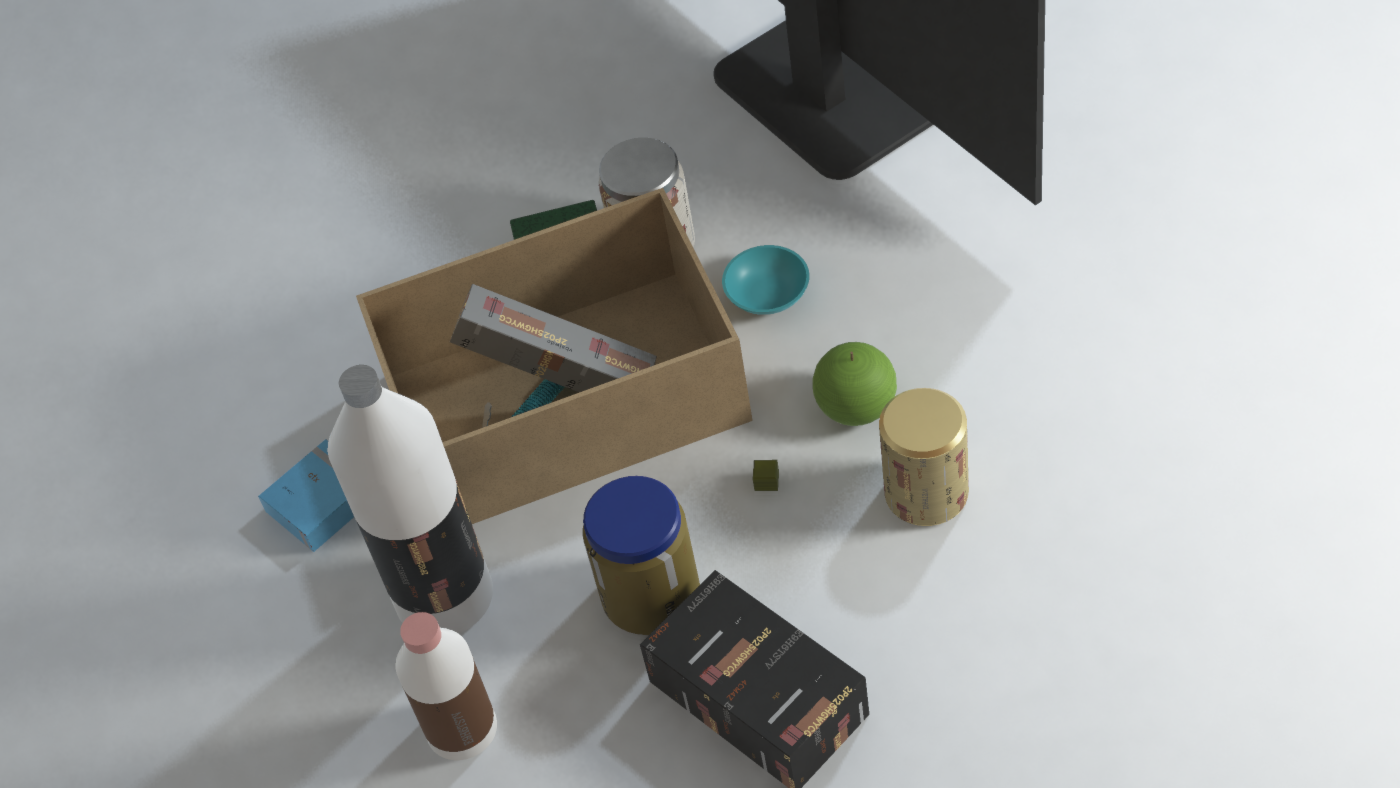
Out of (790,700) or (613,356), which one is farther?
(613,356)

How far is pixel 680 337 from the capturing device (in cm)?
199.8

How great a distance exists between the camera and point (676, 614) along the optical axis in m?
1.741

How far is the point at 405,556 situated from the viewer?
1.726 metres

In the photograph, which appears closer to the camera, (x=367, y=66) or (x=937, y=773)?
(x=937, y=773)

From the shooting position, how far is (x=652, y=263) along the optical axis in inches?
79.65

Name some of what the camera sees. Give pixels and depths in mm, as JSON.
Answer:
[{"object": "bowl", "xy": [765, 279], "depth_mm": 2028}, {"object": "block", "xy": [765, 475], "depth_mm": 1868}]

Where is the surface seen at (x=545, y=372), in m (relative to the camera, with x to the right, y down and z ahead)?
(-0.140, -0.019, 1.907)

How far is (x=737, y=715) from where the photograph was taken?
167.8 cm

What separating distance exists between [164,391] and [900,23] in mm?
787

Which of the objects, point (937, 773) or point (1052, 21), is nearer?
point (937, 773)

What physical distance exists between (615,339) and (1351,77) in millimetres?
784

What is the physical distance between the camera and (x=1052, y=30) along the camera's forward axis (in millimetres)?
2194

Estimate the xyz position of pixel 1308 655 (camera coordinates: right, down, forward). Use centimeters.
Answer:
(49.8, 21.4, 172.2)

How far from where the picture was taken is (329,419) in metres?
1.991

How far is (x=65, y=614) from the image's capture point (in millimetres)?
1890

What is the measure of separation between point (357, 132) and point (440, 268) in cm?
35.7

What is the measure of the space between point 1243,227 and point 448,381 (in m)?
0.770
